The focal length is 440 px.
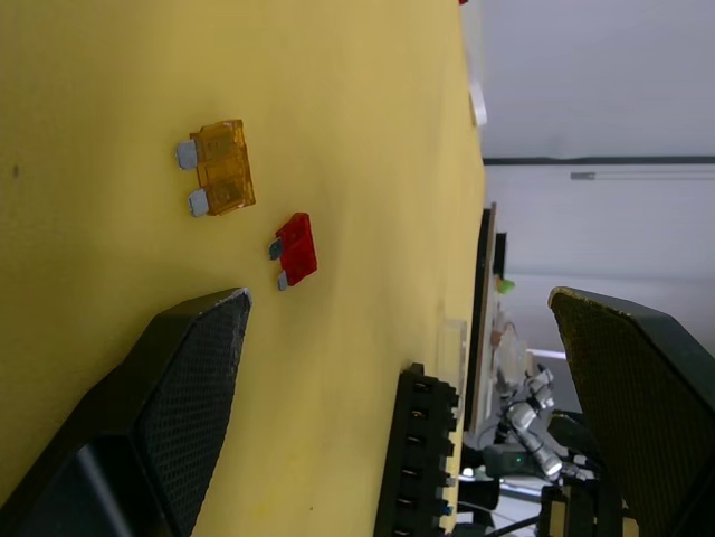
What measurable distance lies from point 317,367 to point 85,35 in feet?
0.347

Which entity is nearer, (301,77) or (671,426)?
(671,426)

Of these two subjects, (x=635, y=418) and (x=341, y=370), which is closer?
(x=635, y=418)

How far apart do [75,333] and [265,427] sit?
0.195ft

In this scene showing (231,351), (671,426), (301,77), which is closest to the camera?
(671,426)

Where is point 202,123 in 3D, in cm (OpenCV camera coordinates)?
(-3.2, -3.0, 9.0)

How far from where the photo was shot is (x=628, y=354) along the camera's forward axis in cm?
7.1

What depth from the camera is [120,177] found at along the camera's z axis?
0.073 metres

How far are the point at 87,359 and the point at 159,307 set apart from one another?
0.053ft

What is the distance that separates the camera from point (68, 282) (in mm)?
66

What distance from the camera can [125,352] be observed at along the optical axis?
0.073 metres

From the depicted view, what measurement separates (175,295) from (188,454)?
0.031 meters

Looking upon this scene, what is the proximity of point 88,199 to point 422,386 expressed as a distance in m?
0.229

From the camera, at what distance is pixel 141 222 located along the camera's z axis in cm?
7.7

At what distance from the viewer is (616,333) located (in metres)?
0.075

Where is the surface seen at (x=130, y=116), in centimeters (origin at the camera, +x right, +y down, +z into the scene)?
(-3.9, -2.6, 7.4)

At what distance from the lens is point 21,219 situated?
60mm

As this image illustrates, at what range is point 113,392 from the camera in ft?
0.200

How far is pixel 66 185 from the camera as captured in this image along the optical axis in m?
0.065

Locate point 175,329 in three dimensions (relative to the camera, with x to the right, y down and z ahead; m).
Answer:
(-0.029, 0.010, 0.069)

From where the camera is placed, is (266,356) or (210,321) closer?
(210,321)

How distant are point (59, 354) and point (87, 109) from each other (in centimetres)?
3.8

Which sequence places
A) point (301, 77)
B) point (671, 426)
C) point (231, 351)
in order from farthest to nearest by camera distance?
point (301, 77)
point (231, 351)
point (671, 426)
